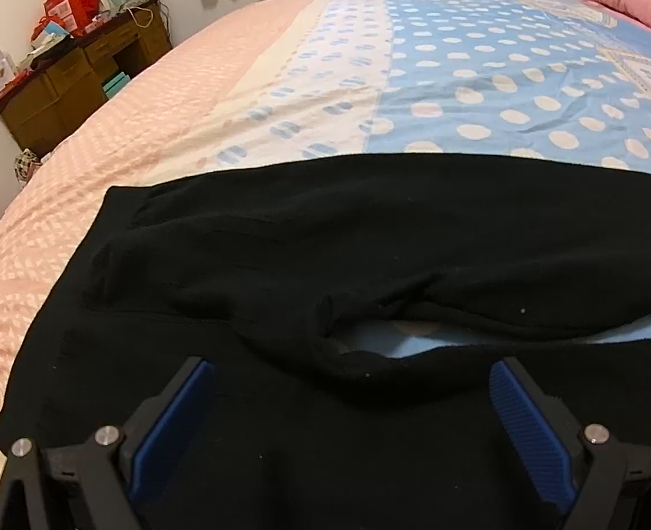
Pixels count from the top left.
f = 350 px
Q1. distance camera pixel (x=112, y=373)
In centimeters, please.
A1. 17.1 cm

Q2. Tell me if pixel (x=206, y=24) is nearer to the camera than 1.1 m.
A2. no

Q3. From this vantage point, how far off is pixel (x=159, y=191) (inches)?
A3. 11.1 in

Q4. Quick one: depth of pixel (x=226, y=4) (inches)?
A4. 68.0 in

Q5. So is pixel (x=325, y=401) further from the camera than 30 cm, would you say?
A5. no

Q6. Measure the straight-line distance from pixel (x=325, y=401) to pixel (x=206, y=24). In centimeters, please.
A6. 250.2 cm

